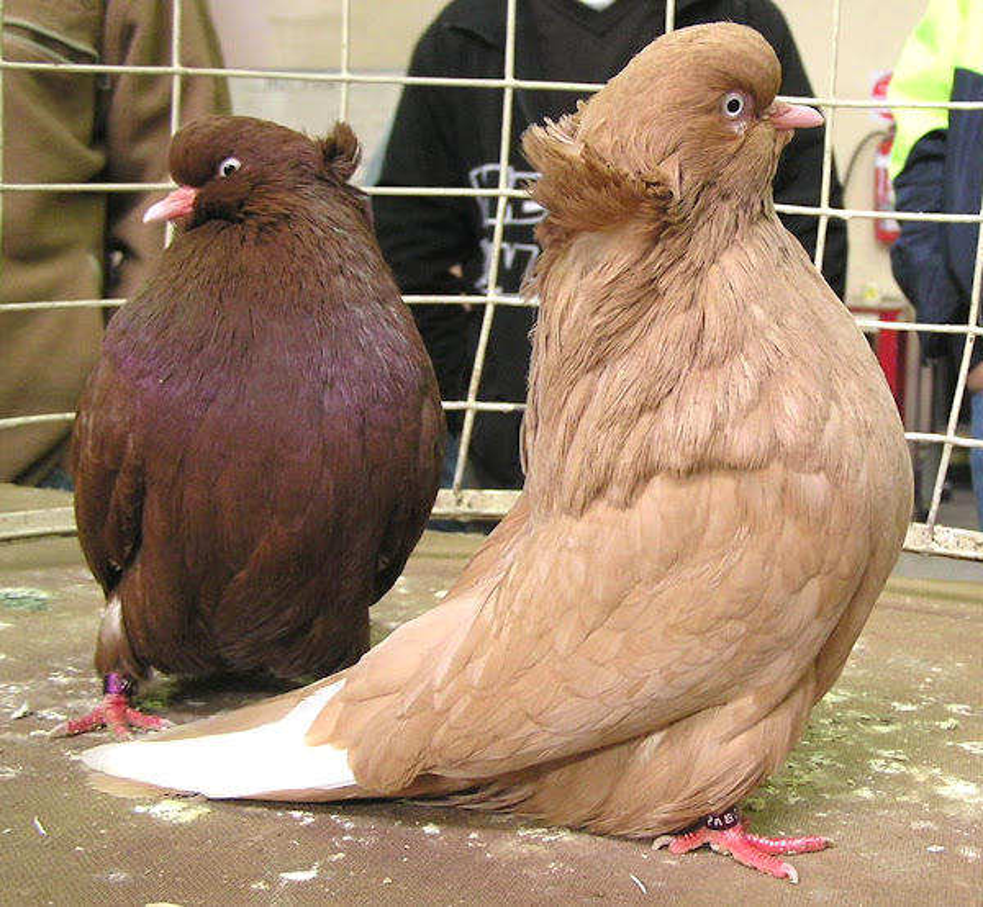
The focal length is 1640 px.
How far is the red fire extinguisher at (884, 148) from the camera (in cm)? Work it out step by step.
Opposite edges: (883, 72), (886, 247)
Physical size ≈ 18.1 cm
Size in the image = √((886 − 883)² + (247 − 72)²) = 175 px
Depth = focal length × physical size / size in the image = 1640 × 18.1 / 175 = 169.6 cm
